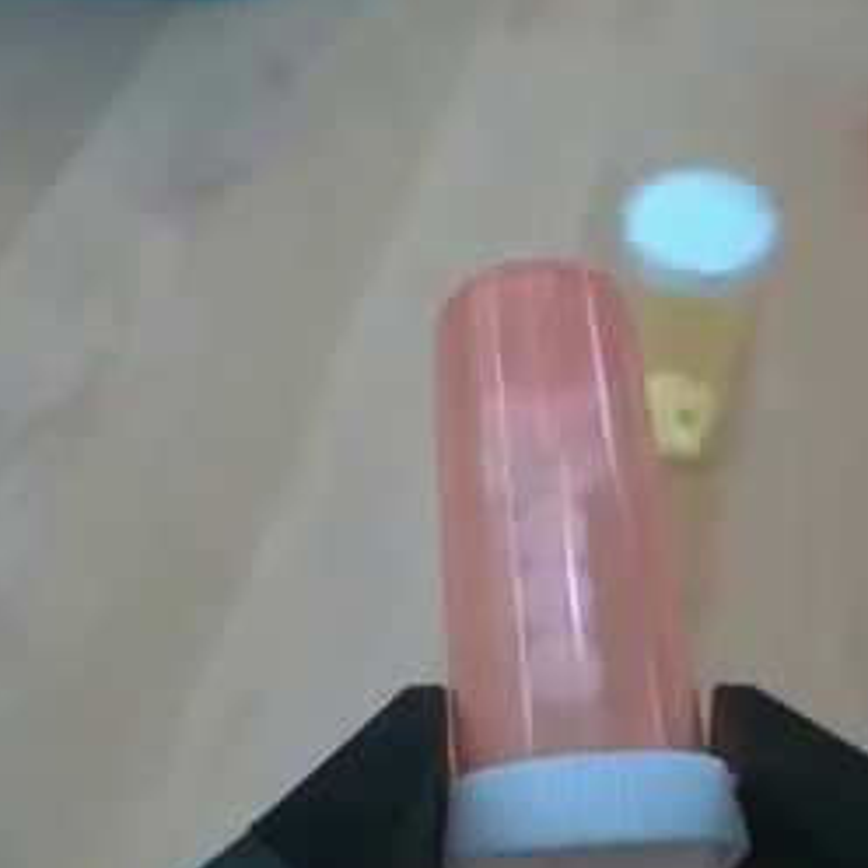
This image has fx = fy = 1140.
- Would `dist(the pale orange medicine bottle at pixel column 589, row 799) < dist(the white cap at pixel column 698, row 218)` evaluate to true, with dist measured from the camera?
- Yes.
- A list sorted from nearest to farthest from the camera puts the white cap at pixel column 698, row 218 before the pale orange medicine bottle at pixel column 589, row 799. Is that order wrong or correct?
- Wrong.
